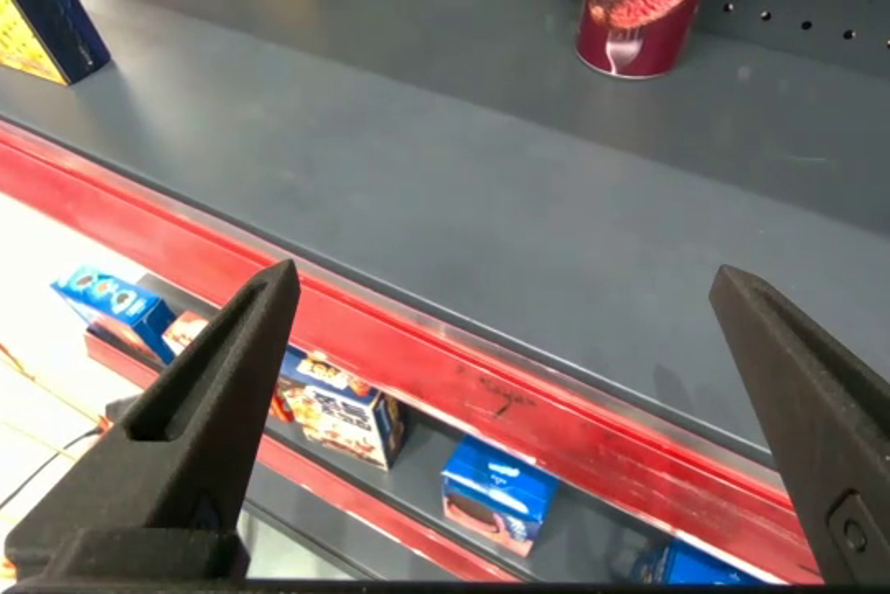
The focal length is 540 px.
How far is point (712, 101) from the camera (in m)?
0.348
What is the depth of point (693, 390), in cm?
23.4
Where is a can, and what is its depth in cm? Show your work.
Location: (632, 30)
Edges: (579, 39), (684, 39)
Size in the image = 684 - 579 = 105 px
Actual size ≈ 6.8 cm
Distance = focal length · actual size / size in the image = 540 · 6.8 / 105 = 35.0 cm
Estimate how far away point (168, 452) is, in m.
0.072
